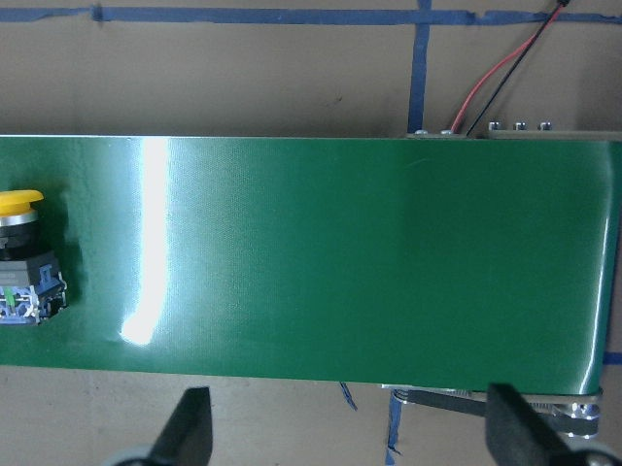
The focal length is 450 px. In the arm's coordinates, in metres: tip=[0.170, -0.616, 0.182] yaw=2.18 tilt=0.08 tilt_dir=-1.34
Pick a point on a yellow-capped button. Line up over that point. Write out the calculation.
Yellow-capped button: pixel (14, 201)
Spot straight below the gripper: (348, 312)
Offset right in the image ≈ -0.194 m
Offset up in the image ≈ 0.073 m
Image right, in the arm's axes = (cos(yaw), sin(yaw)) = (cos(2.18), sin(2.18)) = (-0.572, 0.820)
Image up, in the arm's axes = (-sin(yaw), cos(yaw)) = (-0.820, -0.572)
Move = offset right × image right + offset up × image up = -0.194 × (-0.572, 0.820) + 0.073 × (-0.820, -0.572) = (0.051, -0.201) m
Target = tip + move = (0.170, -0.616) + (0.051, -0.201) = (0.221, -0.817) m
Length of the move = √(0.051² + (-0.201)²) = 0.207 m
Lined up already (within 0.02 m)? 0.207 ≥ 0.02, so no
